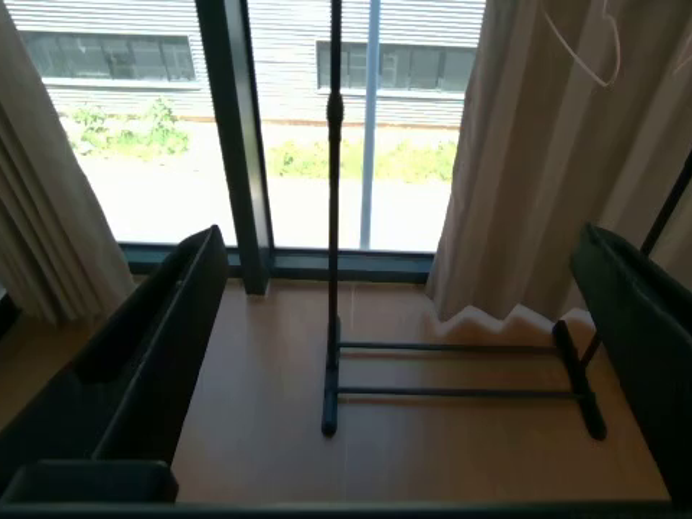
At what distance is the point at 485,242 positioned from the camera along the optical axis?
4.548ft

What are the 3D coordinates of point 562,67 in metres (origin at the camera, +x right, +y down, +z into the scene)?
(0.481, -0.428, 1.026)

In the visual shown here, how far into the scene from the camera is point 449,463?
1242 mm

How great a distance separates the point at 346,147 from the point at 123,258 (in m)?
0.795

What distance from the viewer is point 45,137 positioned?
120.1cm

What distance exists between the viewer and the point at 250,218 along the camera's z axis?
1.457 metres

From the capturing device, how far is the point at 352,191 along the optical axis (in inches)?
61.88

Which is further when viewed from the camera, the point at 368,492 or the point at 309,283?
the point at 309,283

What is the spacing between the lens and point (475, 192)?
1254mm

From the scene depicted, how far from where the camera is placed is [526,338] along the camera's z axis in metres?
1.545

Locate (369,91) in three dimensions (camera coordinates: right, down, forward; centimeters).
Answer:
(6.7, -47.7, 134.1)

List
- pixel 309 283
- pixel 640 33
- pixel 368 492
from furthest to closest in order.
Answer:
1. pixel 309 283
2. pixel 368 492
3. pixel 640 33

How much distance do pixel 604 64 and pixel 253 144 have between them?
93.3 centimetres

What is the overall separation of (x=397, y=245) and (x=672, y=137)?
35.16 inches

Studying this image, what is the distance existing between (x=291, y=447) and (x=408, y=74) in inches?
41.95

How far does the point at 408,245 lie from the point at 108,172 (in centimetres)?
103.0

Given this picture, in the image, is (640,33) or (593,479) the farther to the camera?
(593,479)

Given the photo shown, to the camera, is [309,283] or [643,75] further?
[309,283]

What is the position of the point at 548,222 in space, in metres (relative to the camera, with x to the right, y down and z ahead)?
(0.582, -0.106, 1.336)

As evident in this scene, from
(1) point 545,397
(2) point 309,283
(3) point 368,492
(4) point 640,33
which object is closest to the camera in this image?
(4) point 640,33

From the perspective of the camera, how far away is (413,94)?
1.335 m

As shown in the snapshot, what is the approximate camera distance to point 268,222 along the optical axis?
1656 mm

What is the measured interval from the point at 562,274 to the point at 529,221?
0.274m
